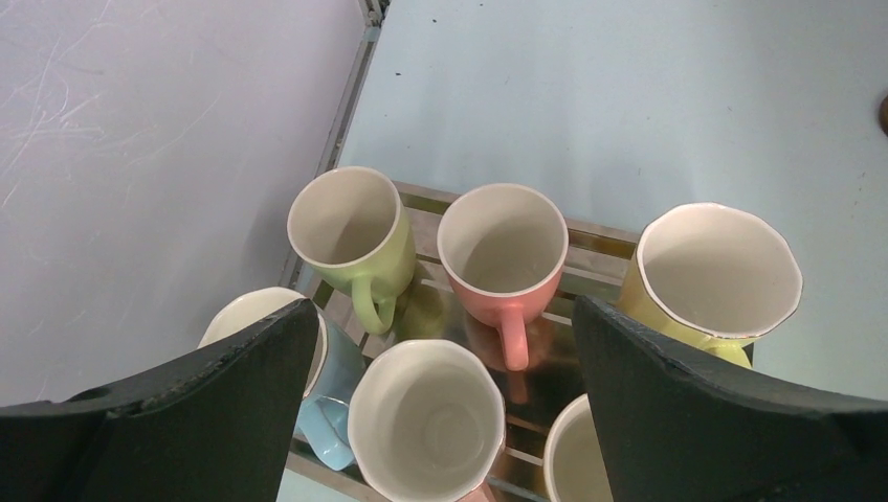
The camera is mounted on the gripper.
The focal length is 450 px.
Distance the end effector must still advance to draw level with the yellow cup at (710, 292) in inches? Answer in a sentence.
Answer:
The approach depth from the fingertips to the yellow cup at (710, 292) is about 3.6 inches.
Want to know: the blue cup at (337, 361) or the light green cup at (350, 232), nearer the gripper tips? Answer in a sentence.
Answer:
Between the light green cup at (350, 232) and the blue cup at (337, 361), the end-of-arm tool is nearest to the blue cup.
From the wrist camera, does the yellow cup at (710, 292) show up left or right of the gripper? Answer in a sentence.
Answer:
Compared with the jaws, the yellow cup at (710, 292) is off to the right.
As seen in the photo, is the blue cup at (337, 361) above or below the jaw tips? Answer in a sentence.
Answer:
In the photo, the blue cup at (337, 361) is below the jaw tips.
